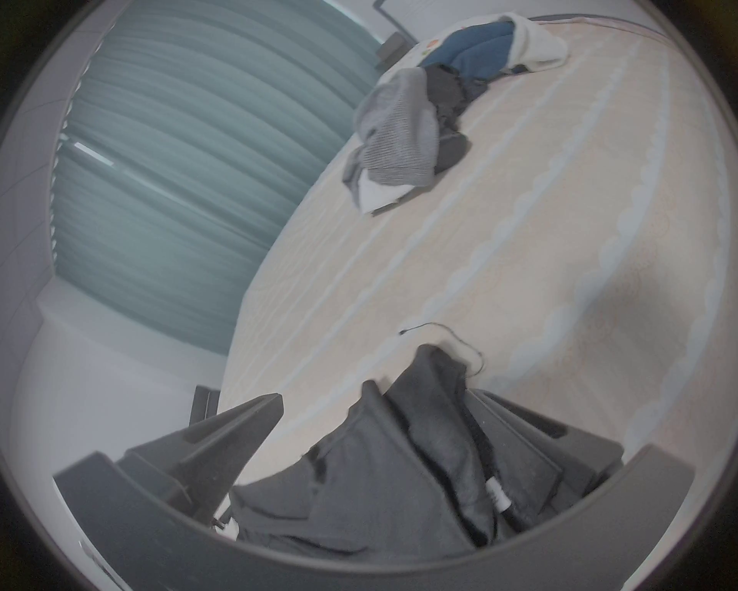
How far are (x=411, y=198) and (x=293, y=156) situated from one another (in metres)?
1.32

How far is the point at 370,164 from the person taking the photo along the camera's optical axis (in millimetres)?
214

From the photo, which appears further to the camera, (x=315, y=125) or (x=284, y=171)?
(x=284, y=171)

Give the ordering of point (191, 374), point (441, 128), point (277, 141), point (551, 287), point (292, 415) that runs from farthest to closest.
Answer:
point (191, 374) > point (277, 141) > point (292, 415) > point (441, 128) > point (551, 287)

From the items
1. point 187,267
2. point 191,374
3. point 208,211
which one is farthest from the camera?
point 191,374

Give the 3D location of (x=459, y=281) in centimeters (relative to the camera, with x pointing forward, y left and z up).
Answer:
(15.1, -7.3, 1.2)

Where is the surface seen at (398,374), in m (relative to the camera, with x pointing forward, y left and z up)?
(0.158, -0.025, -0.065)

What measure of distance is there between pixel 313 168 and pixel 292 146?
21.4cm

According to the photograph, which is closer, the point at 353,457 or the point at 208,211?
the point at 353,457

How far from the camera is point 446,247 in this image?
0.17 metres

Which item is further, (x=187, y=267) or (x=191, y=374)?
(x=191, y=374)

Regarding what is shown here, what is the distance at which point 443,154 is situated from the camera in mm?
195

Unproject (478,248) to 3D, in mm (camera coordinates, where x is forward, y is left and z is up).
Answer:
(147, -90, 38)

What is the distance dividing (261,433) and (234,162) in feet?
5.22

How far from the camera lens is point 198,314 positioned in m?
1.67

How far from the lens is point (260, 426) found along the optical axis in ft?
0.22

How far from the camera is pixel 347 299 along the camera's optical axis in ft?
0.85

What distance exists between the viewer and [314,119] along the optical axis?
1.01 meters

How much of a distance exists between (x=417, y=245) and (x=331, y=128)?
1397 millimetres

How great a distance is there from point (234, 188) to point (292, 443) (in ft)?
5.10

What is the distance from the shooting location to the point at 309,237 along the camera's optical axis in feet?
1.74

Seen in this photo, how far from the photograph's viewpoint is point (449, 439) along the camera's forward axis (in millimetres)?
95

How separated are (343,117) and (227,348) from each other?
2.58 metres
